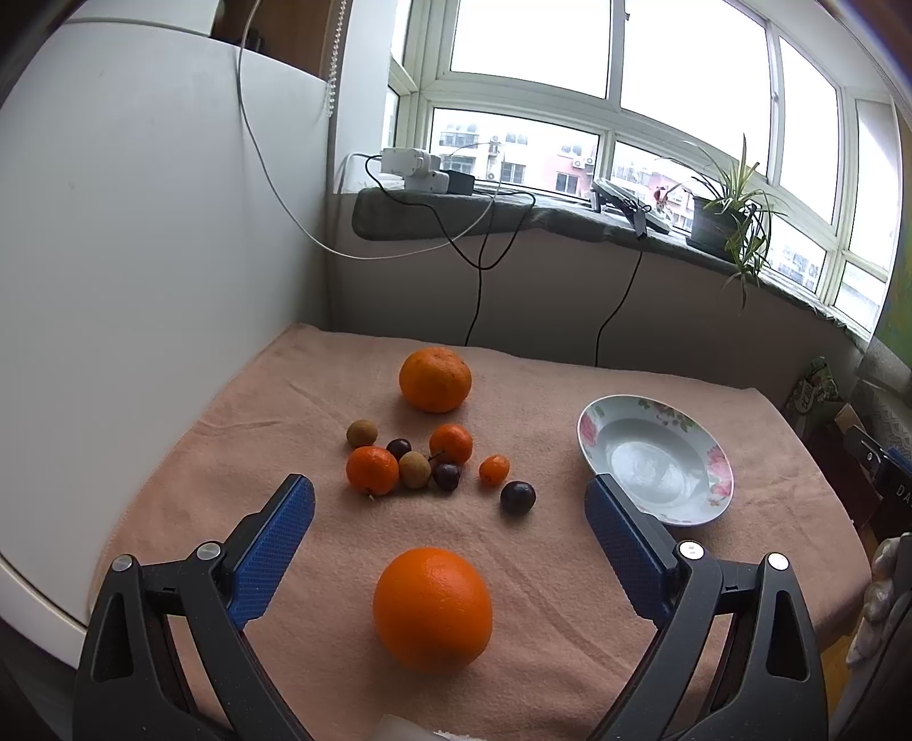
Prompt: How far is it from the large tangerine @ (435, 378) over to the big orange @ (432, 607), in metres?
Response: The distance is about 0.220 metres.

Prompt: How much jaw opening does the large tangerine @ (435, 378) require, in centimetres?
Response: My estimate is 7.1 centimetres.

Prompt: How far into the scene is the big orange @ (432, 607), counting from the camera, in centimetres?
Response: Looks like 13.9 centimetres.

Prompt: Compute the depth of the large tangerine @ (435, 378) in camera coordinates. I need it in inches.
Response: I'd estimate 13.0 inches.

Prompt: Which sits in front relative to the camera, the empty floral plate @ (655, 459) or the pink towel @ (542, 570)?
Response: It looks like the pink towel is nearer.

